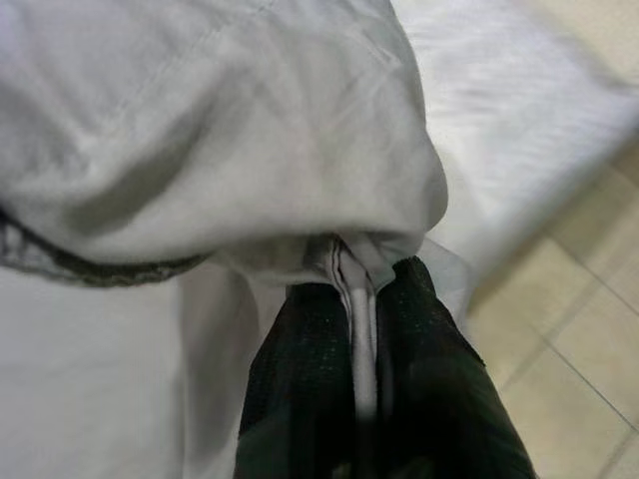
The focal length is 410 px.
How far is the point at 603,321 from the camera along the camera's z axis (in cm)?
86.4

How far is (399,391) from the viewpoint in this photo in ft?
0.194

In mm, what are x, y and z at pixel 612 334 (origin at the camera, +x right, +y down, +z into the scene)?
(622, 203, 862)

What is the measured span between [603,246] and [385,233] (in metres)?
0.960

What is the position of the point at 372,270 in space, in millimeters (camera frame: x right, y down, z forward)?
(9, 5, 70)

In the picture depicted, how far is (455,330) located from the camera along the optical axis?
0.210ft

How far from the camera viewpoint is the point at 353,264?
0.228ft

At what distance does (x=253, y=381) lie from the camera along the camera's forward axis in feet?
0.206

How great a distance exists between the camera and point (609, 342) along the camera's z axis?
0.860 meters

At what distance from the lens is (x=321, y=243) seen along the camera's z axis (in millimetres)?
71

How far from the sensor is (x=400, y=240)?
0.234 feet

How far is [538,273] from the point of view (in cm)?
83.8

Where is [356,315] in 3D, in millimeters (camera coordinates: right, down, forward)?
(6, 12, 67)

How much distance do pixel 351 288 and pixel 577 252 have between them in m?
0.922
